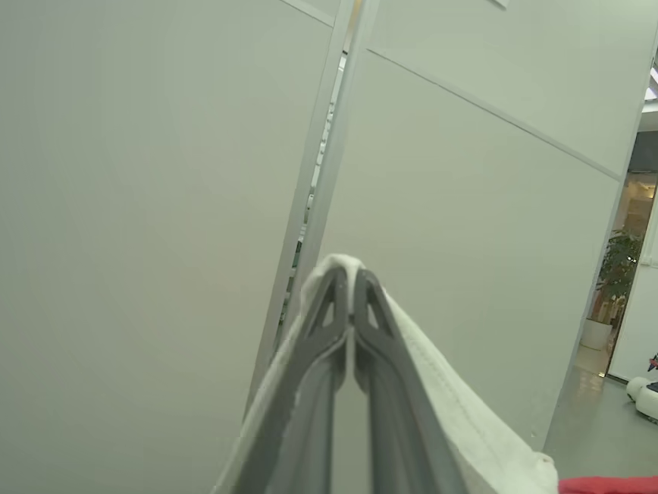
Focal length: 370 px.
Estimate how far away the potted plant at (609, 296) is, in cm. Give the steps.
Actual span ≈ 141.7 cm
Edges: (595, 348), (629, 232)
Span in the image = √((629 - 595)² + (348 - 232)²) = 121 px
Depth = focal length · actual span / span in the image = 370 · 141.7 / 121 = 433.3 cm
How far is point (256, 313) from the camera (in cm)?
73.8
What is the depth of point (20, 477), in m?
0.59
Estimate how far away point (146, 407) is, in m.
0.67
